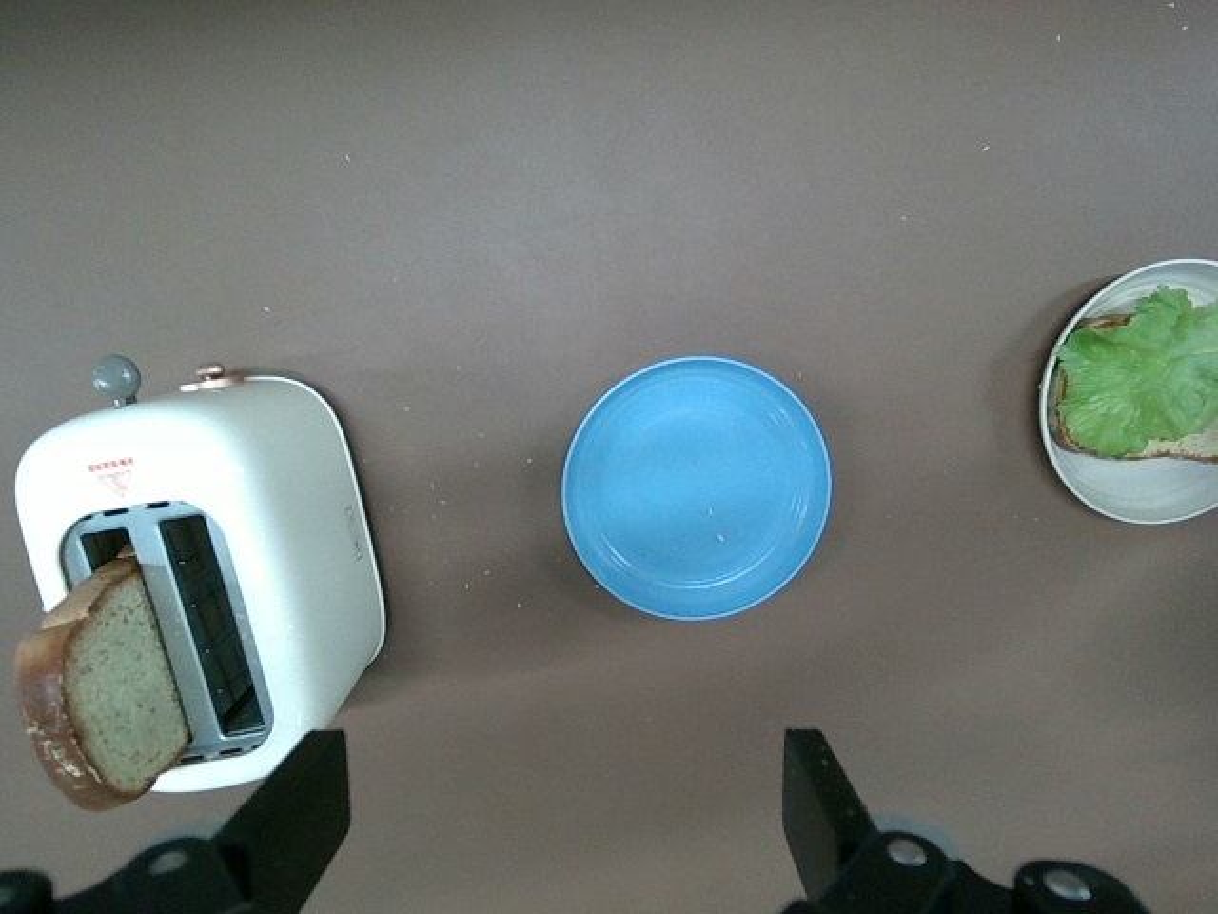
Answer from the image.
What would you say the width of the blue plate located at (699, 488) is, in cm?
Close to 20.1 cm.
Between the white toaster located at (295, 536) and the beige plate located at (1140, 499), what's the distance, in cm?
That's roughly 61.0 cm.
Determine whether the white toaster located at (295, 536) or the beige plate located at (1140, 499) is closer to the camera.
That's the white toaster.
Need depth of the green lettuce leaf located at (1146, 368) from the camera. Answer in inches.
About 20.8 in.
